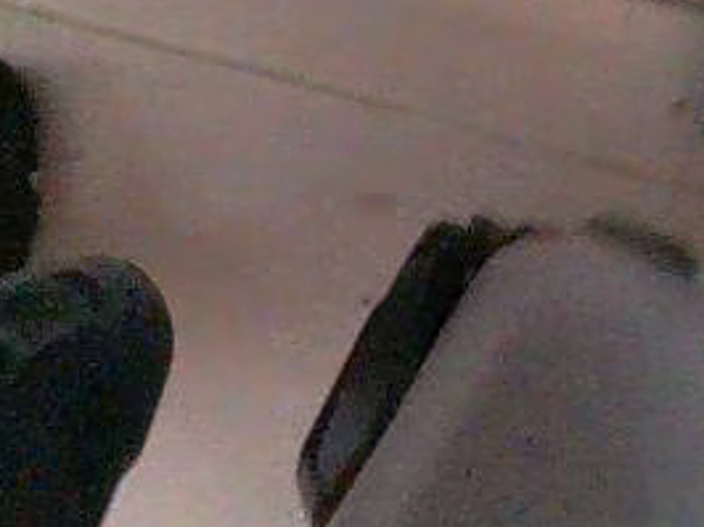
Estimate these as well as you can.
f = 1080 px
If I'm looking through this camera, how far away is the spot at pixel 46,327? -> Around 3.3 inches.
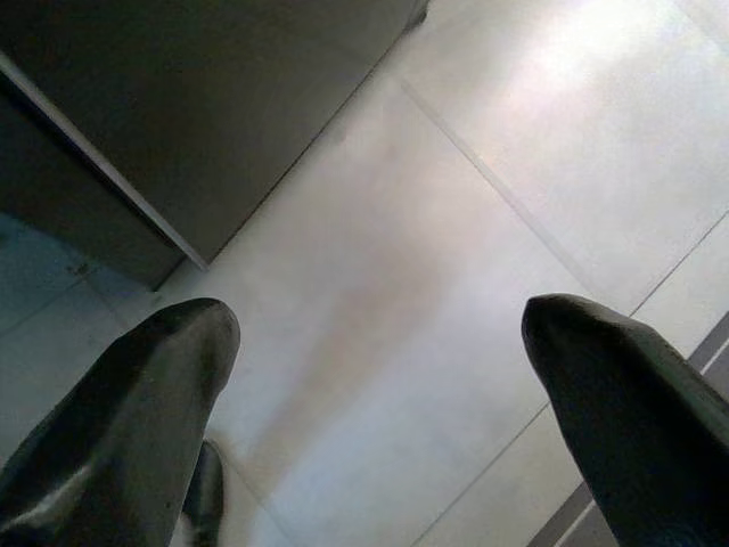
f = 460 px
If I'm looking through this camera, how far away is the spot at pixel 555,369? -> Around 3.5 inches.
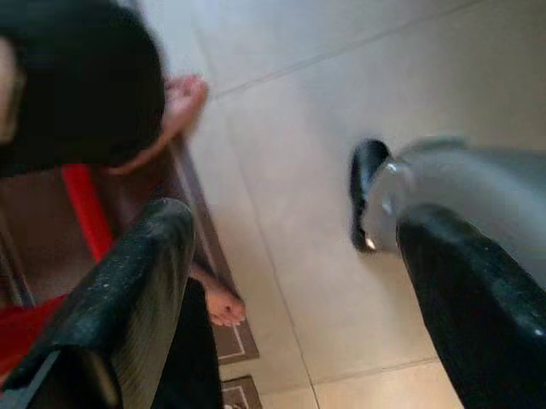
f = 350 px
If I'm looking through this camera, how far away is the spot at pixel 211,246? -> Around 26.2 inches.
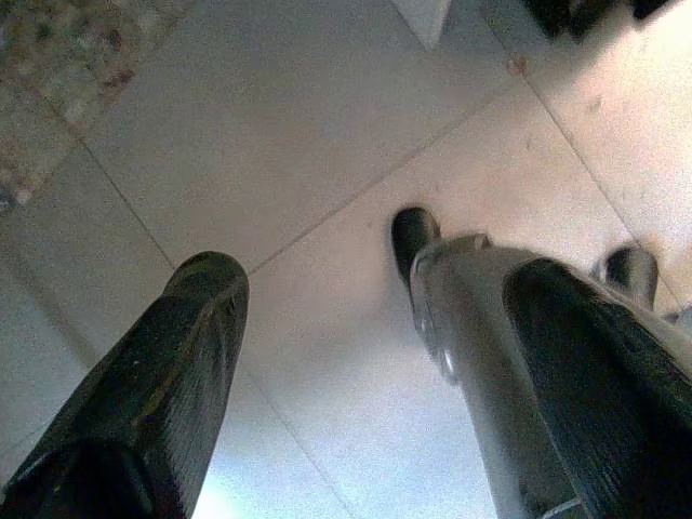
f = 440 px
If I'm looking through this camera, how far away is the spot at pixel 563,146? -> Around 23.5 inches.
